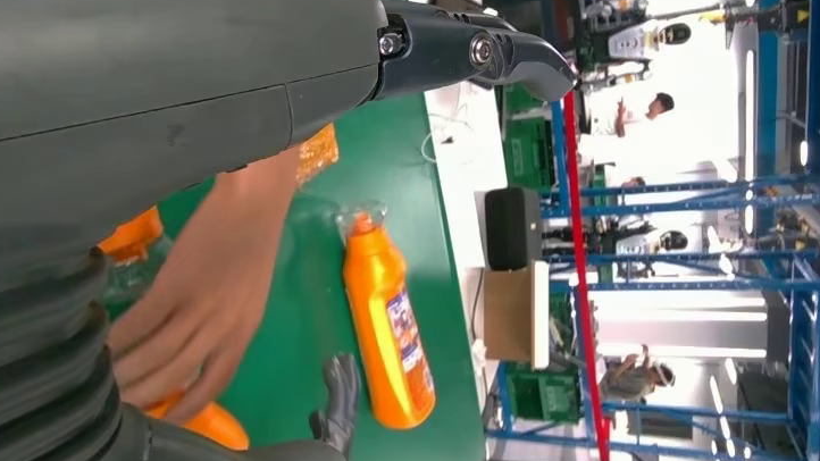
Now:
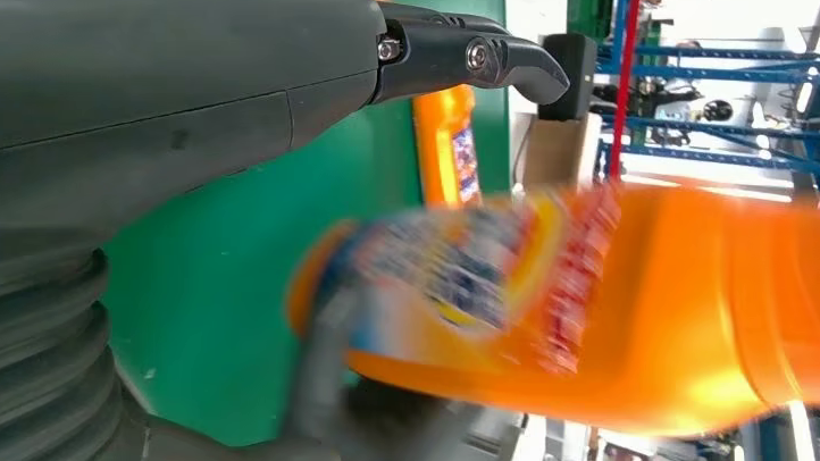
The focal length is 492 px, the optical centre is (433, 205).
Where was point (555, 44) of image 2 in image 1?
[495, 200]
